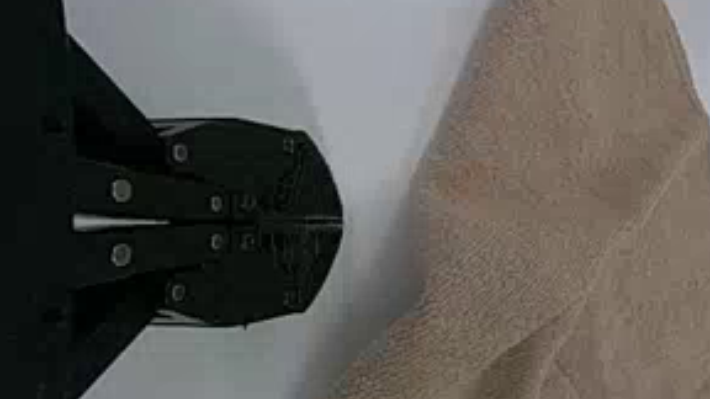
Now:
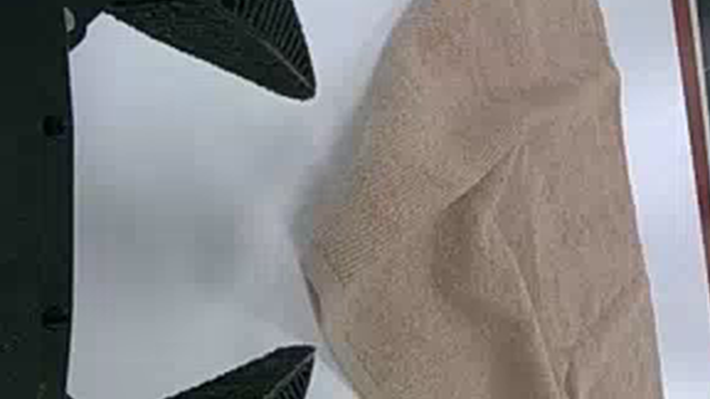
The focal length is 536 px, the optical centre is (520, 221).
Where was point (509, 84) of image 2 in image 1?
[570, 171]
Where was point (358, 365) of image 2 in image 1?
out of view
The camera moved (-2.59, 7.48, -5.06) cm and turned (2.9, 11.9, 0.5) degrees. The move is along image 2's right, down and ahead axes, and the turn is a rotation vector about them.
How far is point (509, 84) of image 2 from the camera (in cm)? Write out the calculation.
Match in image 1: (570, 171)
Lens distortion: small
Corrected for the turn = (570, 171) rotated by (-2.9, -11.9, -0.5) degrees = (458, 198)
Parallax in y = 198 - 84 = 114 px
Pixels from centre = 198 - 221 = -23 px
Depth = (focal length * move down - pixels from centre * move ahead) / parallax = (536 * 7.48 - (-23) * (-5.06)) / 114 = (4009.28 - 116.38) / 114 = 3892.9 / 114 = 34.1 cm
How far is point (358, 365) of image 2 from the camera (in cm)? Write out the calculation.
Match in image 1: out of view, so can't triangulate
Depth ~ 26.6 cm
